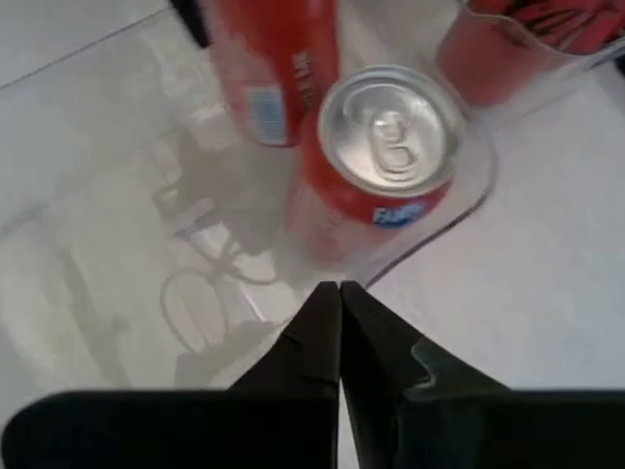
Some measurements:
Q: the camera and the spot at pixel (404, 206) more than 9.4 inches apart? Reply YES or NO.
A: NO
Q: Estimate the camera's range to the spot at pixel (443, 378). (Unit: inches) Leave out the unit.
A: 2.4
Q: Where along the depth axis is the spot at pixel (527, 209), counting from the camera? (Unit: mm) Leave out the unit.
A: 310
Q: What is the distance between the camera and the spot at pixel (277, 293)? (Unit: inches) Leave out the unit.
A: 10.6
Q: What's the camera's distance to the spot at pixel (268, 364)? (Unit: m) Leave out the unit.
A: 0.065
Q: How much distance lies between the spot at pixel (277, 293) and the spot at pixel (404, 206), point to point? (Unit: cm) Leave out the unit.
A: 13.0
